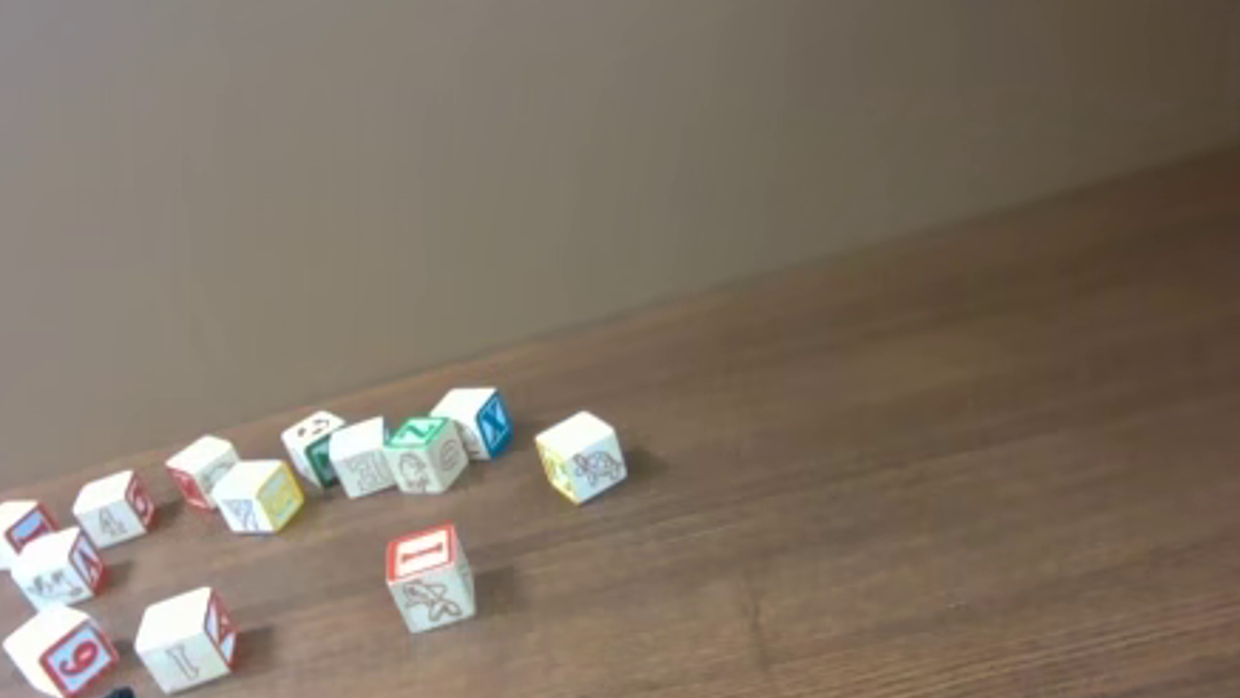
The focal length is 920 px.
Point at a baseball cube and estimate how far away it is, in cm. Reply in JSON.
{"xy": [185, 645], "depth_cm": 39.3}
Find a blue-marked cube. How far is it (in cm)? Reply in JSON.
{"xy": [475, 407], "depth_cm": 50.6}
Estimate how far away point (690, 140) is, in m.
0.581
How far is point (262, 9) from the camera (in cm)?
51.9
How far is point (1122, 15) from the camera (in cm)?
57.0
